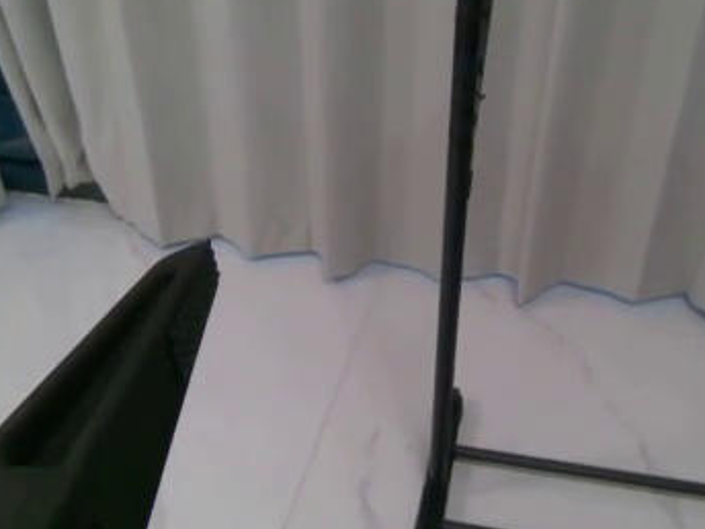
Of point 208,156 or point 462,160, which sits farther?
point 208,156

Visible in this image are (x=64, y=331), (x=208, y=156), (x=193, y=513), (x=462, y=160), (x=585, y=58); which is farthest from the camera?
(x=208, y=156)

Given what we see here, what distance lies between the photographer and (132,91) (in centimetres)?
140.9

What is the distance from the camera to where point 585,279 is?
1405mm

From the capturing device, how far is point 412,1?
1.210 metres

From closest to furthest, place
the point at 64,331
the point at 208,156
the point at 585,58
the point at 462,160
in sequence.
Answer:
the point at 462,160
the point at 585,58
the point at 64,331
the point at 208,156

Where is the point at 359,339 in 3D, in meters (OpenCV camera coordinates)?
(0.019, 0.146, 1.292)

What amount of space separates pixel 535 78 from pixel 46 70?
1.048 m

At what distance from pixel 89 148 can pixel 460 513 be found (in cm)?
117.0

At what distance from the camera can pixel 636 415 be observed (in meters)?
1.099

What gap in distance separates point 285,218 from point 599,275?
69.5 centimetres

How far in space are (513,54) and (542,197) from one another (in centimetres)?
27.6

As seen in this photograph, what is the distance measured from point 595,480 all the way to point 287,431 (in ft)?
1.606

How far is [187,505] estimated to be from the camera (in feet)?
3.175

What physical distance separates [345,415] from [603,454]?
0.426 metres

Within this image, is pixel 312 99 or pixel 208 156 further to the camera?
pixel 208 156

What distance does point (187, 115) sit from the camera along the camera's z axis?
1.452 meters

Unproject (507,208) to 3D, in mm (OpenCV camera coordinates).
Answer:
(323, -115, 1356)

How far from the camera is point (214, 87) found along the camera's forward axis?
1401 millimetres

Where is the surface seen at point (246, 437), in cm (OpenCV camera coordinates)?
(-16.4, 27.8, 107.7)

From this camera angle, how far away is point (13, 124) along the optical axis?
5.484 ft

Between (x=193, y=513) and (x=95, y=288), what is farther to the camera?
(x=95, y=288)

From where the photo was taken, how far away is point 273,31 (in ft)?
4.259
